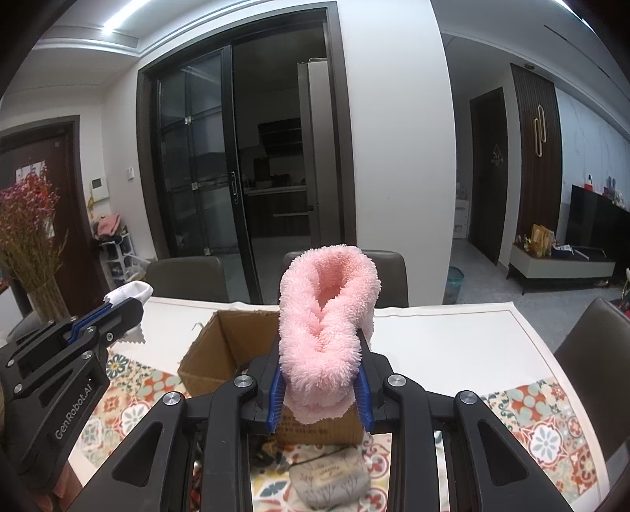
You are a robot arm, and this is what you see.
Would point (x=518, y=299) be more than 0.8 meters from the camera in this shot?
yes

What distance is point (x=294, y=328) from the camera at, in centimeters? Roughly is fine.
10 centimeters

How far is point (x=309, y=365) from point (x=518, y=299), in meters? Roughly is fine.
2.44 meters

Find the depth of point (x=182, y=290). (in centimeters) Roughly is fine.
74 centimeters

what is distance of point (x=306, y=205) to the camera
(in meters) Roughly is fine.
3.28 meters

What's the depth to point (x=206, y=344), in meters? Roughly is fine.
0.32 meters

